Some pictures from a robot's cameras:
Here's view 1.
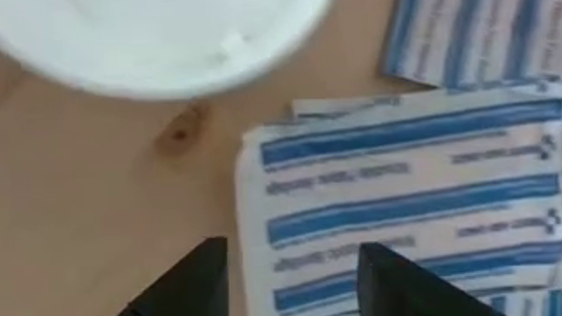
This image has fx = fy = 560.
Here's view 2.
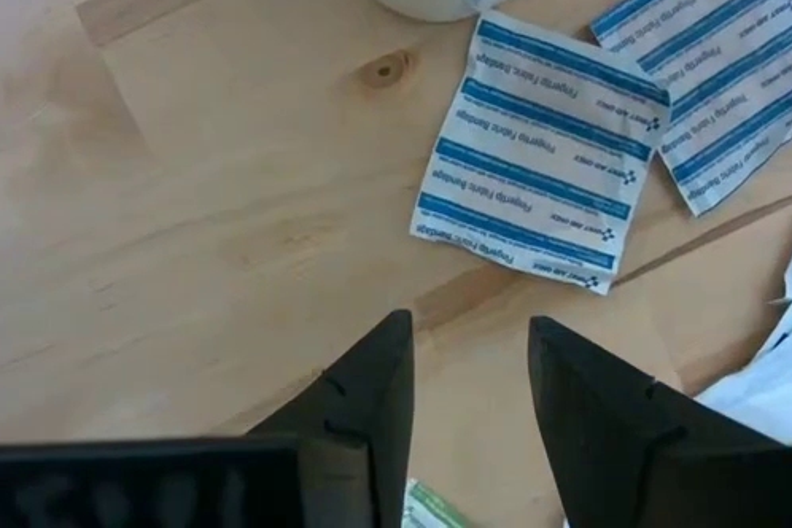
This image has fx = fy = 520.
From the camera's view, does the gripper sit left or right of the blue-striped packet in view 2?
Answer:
Left
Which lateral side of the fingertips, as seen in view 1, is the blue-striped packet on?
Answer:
Right
